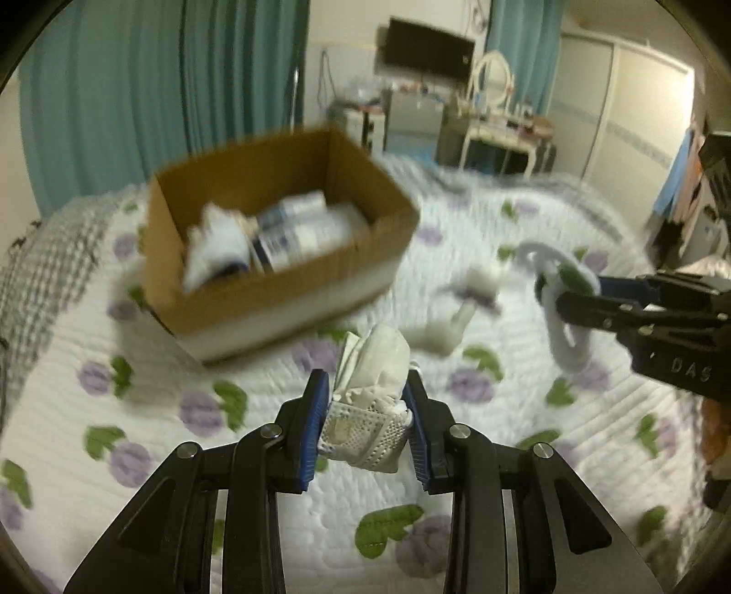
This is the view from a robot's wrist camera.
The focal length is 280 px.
<question>Is it the point at (246, 417) or the point at (325, 432) that's closer to the camera? Return JSON.</question>
<answer>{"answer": "point at (325, 432)"}</answer>
<question>Which of these is closer to the viewer: the point at (433, 342) or the point at (436, 293)? Return JSON.</question>
<answer>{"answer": "point at (433, 342)"}</answer>
<question>Is the point at (397, 450) further away from the camera than the point at (333, 197)? Return JSON.</question>
<answer>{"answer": false}</answer>
